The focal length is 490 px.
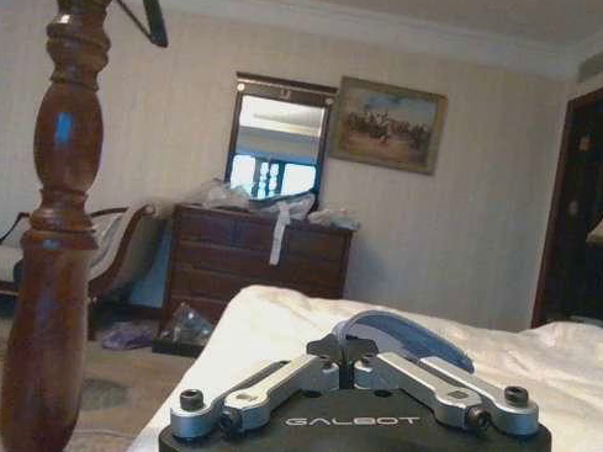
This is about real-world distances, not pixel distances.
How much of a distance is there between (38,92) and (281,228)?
6.817 feet

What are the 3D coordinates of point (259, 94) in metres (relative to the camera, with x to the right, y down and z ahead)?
(-0.305, -0.967, 3.600)

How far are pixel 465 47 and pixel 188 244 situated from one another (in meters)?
2.541

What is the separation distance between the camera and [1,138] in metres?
3.567

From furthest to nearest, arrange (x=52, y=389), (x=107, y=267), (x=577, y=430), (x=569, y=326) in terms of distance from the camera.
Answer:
(x=107, y=267) > (x=569, y=326) > (x=577, y=430) > (x=52, y=389)

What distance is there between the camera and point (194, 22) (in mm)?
3610

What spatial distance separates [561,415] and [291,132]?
9.888ft

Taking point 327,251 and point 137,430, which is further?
point 327,251

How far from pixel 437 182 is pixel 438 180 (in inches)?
0.83

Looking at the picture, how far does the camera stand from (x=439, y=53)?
3698mm

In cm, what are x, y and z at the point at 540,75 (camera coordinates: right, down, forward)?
(185.8, -116.8, 374.3)

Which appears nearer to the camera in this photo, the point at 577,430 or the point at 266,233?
the point at 577,430

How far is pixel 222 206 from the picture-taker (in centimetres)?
321.5

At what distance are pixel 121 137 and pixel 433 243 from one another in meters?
2.456

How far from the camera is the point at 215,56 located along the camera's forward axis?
3619 mm

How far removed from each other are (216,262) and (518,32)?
109.61 inches

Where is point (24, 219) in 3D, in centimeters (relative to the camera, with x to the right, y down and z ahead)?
(-198.0, -4.3, 349.9)

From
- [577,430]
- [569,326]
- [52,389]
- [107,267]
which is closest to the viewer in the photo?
[52,389]

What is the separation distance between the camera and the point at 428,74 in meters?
3.694

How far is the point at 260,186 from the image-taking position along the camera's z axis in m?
3.606

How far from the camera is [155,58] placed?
3.599 metres

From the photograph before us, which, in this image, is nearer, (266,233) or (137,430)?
(137,430)

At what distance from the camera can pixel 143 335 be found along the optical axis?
3008mm
